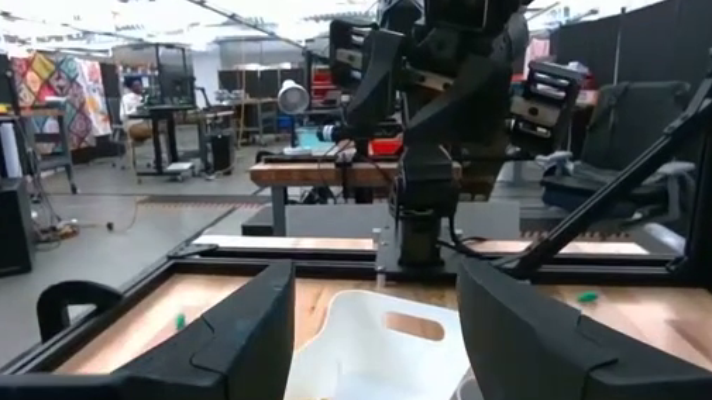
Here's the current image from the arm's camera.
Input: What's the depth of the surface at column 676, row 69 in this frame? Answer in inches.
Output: 121.8 inches
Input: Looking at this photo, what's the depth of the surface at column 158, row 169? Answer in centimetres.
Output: 543.5 centimetres
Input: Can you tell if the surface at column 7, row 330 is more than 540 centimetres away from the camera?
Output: No
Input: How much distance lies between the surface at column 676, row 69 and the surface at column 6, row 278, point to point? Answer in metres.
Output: 4.612 metres
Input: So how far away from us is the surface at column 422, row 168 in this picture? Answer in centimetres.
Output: 60.5 centimetres
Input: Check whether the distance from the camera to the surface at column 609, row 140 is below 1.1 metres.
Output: No
